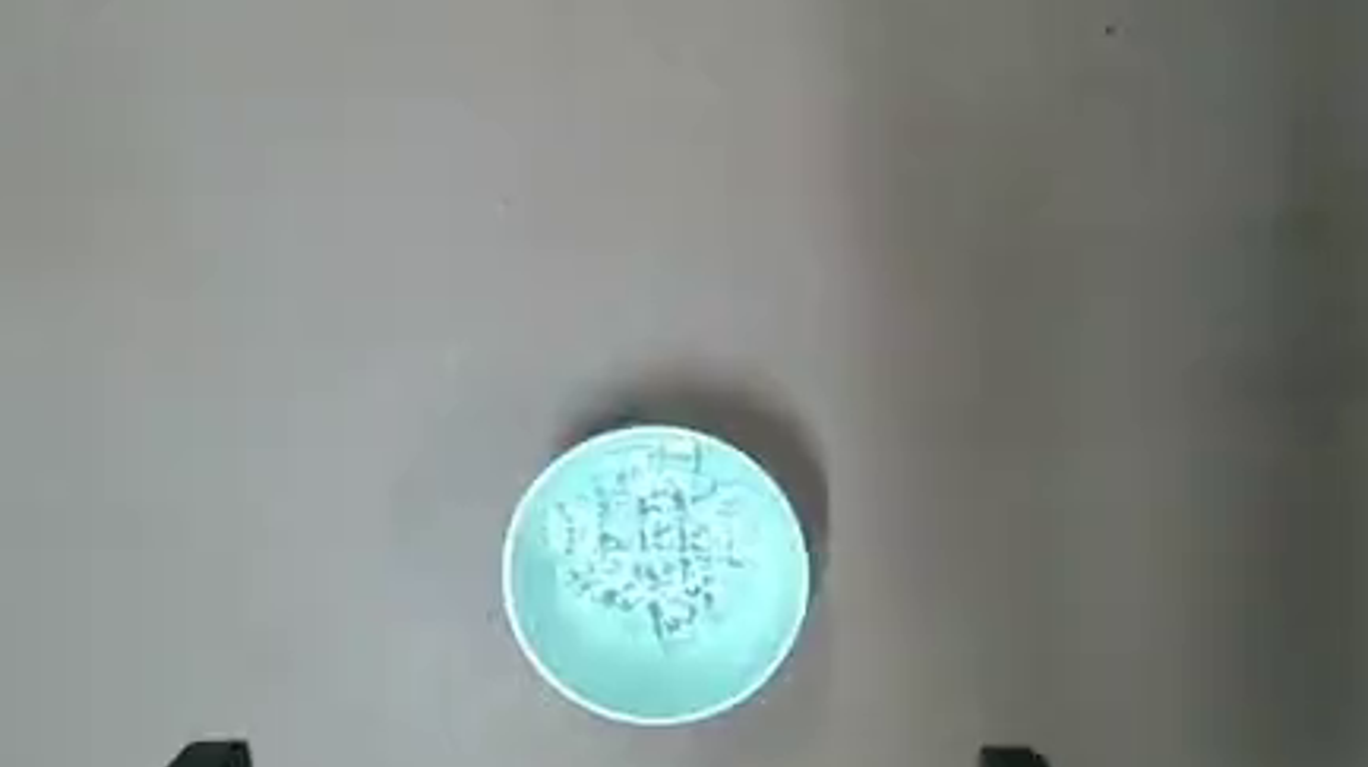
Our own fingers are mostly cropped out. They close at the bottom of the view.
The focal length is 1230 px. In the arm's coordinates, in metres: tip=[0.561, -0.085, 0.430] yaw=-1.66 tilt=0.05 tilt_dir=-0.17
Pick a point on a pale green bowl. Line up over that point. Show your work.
Pale green bowl: at (658, 553)
Going straight down, the gripper lands at: (683, 402)
Gap right in the picture ≈ -0.012 m
Gap up in the picture ≈ -0.070 m
Picture right, in the arm's axes = (cos(yaw), sin(yaw)) = (cos(-1.66), sin(-1.66)) = (-0.089, -0.996)
Picture up, in the arm's axes = (-sin(yaw), cos(yaw)) = (0.996, -0.089)
Move = gap right × picture right + gap up × picture up = -0.012 × (-0.089, -0.996) + (-0.070) × (0.996, -0.089) = (-0.069, 0.018) m
Goal = tip + move = (0.561, -0.085) + (-0.069, 0.018) = (0.492, -0.067) m
Distance to move = √((-0.069)² + 0.018²) = 0.071 m
Lined up before the move (within 0.02 m)? 0.071 ≥ 0.02, so no
